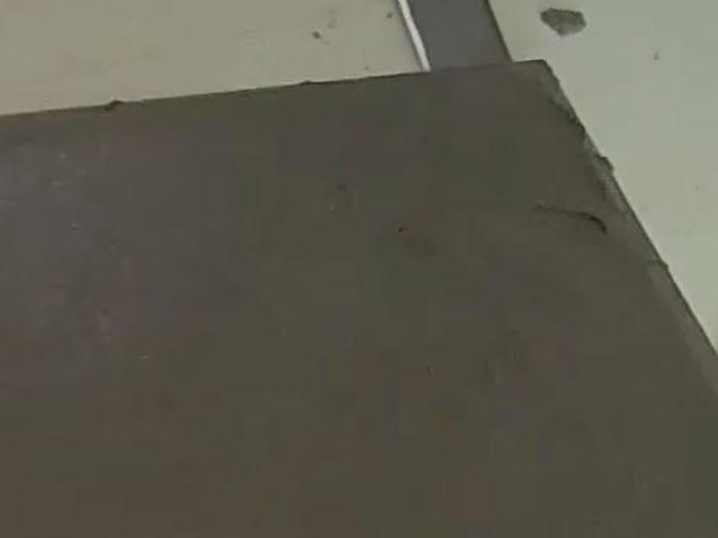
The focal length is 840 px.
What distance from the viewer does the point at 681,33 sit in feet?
3.216

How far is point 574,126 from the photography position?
0.845 metres

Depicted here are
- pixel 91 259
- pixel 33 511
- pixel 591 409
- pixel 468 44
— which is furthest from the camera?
pixel 468 44

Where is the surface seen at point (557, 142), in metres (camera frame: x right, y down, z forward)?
(0.193, -0.123, 0.816)

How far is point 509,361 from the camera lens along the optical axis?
2.392 feet

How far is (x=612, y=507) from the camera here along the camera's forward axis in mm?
646

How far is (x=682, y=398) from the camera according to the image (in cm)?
67.1

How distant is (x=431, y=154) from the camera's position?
807 millimetres

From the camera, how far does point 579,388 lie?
2.298 feet

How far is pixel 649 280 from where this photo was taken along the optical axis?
74.7 cm

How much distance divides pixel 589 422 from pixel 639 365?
66mm

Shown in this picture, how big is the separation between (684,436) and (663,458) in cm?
2.4

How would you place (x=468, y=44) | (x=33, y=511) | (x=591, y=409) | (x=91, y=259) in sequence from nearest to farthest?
(x=33, y=511) → (x=591, y=409) → (x=91, y=259) → (x=468, y=44)

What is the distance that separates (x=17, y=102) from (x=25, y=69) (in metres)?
0.044

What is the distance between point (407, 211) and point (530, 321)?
16.0 cm

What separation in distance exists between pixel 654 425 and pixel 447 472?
173mm

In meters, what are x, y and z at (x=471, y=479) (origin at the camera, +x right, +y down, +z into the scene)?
(0.093, 0.175, 0.692)

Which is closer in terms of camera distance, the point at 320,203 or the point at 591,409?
the point at 591,409

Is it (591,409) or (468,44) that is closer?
(591,409)

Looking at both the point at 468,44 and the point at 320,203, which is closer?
the point at 320,203

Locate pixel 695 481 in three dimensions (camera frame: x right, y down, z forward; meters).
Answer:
(0.257, 0.163, 0.632)

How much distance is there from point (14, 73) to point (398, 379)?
701mm

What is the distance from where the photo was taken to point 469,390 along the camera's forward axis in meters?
0.730
